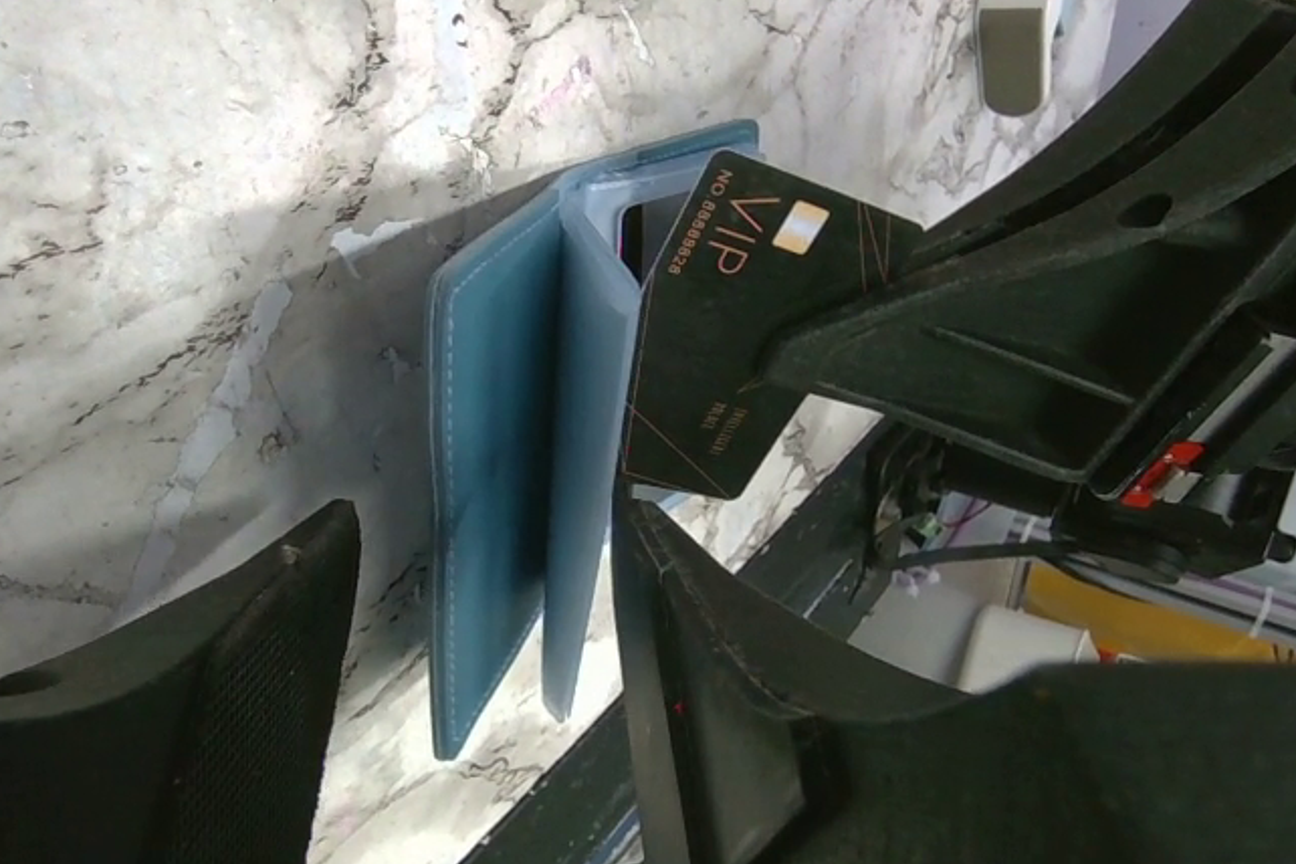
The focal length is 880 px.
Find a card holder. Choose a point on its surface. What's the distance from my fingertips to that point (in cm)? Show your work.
Where the fingertips would meet: at (484, 518), depth ≈ 14.9 cm
Card holder: at (533, 291), depth ≈ 16.9 cm
Ahead = object depth - fingertip depth = 16.9 - 14.9 = 2.0 cm
Right of the fingertips ≈ 0.9 cm
Down from the fingertips ≈ -4.1 cm
Distance = √(ahead² + right² + down²) = √(2.0² + 0.9² + (-4.1)²) = 4.6 cm
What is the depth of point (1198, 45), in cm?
18.1
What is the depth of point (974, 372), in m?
0.203
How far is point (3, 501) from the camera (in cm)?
12.2
